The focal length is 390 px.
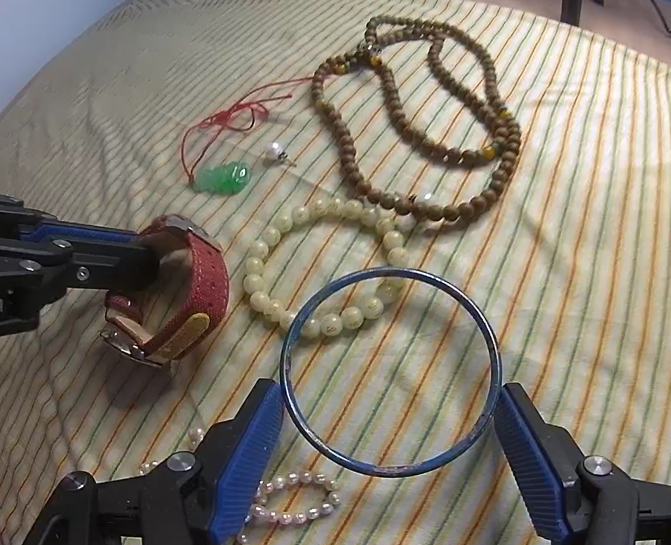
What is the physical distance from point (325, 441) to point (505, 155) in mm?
139

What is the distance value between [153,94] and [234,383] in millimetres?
219

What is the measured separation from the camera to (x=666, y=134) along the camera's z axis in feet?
0.52

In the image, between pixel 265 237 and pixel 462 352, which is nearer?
pixel 462 352

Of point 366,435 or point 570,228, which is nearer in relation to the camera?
point 366,435

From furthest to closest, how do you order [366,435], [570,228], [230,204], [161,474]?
1. [230,204]
2. [570,228]
3. [366,435]
4. [161,474]

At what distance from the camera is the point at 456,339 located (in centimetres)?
13.0

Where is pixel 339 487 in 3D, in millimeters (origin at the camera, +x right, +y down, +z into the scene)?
(0, 70, 114)

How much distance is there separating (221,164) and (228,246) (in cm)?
5.2

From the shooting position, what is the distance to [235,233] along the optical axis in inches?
6.54

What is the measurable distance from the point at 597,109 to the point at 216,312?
0.724 feet

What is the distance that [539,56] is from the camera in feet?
0.66

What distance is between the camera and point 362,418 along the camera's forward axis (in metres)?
0.12

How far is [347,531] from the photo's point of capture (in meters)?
0.11

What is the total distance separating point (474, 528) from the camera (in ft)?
0.33

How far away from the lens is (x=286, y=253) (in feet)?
0.52

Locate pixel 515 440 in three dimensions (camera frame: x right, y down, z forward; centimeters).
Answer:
(4.5, 4.3, 8.6)
